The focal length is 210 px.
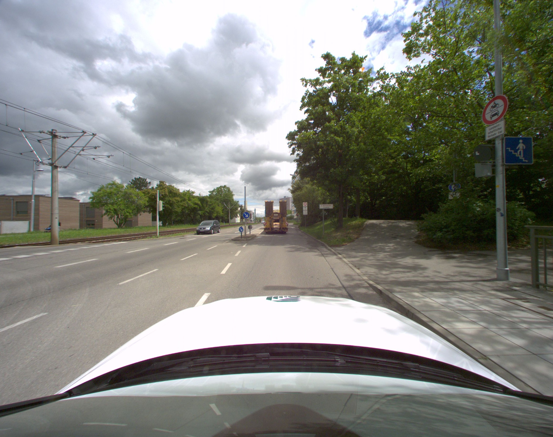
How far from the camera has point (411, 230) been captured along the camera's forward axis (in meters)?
13.0

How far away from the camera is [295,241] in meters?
13.8

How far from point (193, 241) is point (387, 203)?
2359 centimetres

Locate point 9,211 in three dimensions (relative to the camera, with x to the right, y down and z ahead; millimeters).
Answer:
(-41810, -933, 31996)

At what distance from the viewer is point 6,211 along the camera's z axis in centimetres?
3200

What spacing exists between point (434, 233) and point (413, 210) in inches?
613

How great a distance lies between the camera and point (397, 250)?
904 cm

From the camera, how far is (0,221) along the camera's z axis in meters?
26.2

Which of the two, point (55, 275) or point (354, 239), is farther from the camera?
point (354, 239)

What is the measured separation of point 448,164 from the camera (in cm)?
829

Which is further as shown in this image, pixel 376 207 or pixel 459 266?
pixel 376 207

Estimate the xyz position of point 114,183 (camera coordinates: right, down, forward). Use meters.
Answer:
(-23.59, -4.68, 29.37)

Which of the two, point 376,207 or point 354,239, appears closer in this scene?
point 354,239

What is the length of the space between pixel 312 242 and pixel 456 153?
27.2ft

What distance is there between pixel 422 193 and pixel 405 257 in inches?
598

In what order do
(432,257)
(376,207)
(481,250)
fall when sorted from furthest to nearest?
(376,207)
(481,250)
(432,257)

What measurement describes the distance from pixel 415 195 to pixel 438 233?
15857mm

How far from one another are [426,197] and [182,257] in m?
21.5

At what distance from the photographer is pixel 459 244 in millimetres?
8466

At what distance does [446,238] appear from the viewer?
28.5 ft

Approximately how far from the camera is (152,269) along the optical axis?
6.49 m

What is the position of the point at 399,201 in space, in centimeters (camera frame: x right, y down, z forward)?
(1557, -204, 2706)

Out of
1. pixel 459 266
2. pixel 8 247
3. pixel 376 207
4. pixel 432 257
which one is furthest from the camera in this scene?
pixel 376 207
